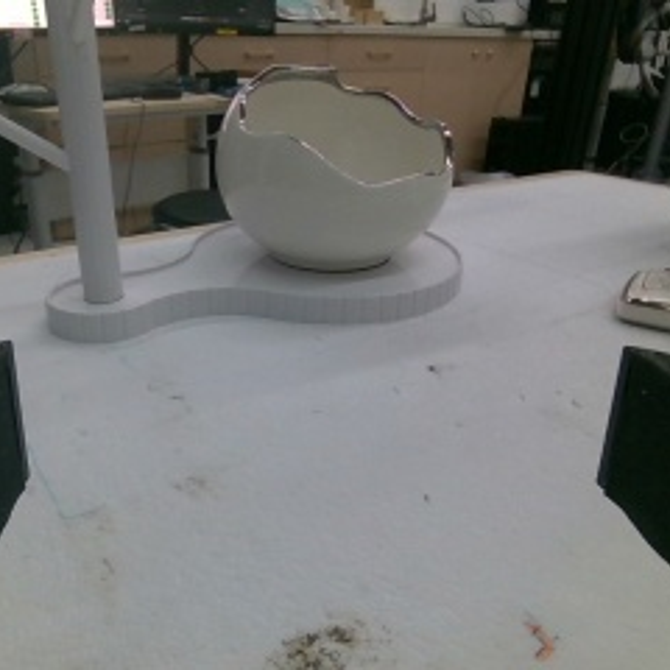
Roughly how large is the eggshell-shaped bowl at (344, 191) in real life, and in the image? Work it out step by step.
Actual size ≈ 12.2 cm
Edges: (225, 123), (427, 224)
Size in the image = √((427 − 225)² + (224 − 123)²) = 226 px
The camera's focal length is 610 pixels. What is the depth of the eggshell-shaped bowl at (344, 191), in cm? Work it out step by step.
Depth = focal length × actual size ÷ size in the image = 610 × 12.2 ÷ 226 = 32.9 cm
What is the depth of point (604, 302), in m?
0.35
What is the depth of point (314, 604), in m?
0.16
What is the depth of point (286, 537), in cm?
18.0
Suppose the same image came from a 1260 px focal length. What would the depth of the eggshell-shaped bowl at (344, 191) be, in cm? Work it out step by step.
Depth = focal length × actual size ÷ size in the image = 1260 × 12.2 ÷ 226 = 68.0 cm
